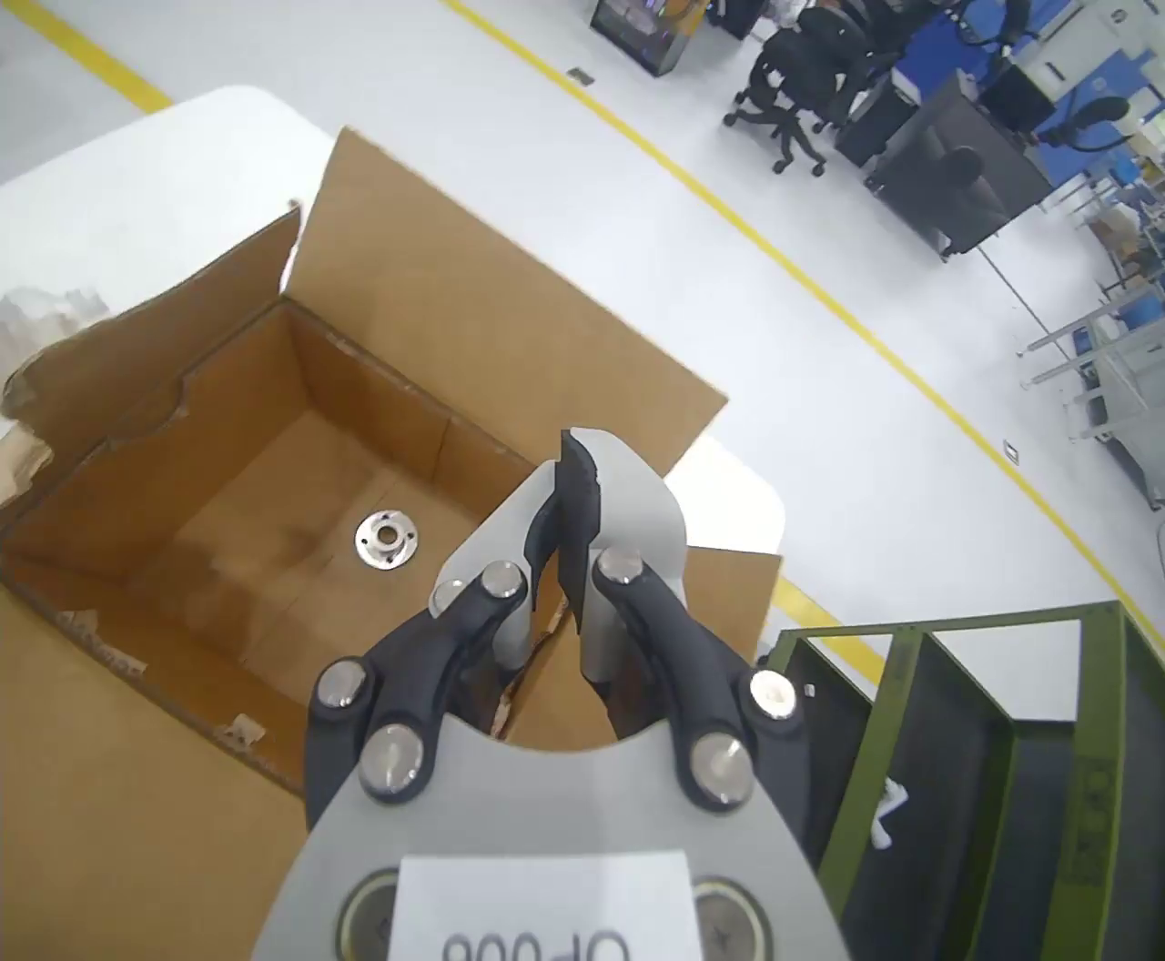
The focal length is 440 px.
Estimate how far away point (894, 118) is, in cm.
256.8
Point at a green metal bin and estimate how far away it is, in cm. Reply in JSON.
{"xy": [955, 730], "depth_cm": 79.7}
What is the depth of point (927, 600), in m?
1.54
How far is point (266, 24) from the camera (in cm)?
144.2
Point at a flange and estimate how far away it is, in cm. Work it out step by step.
Location: (387, 540)
Edges: (364, 562), (408, 518)
Apparent size = √((408 - 364)² + (562 - 518)²) = 62 px
True size ≈ 5.6 cm
Depth = focal length × true size / apparent size = 440 × 5.6 / 62 = 39.7 cm
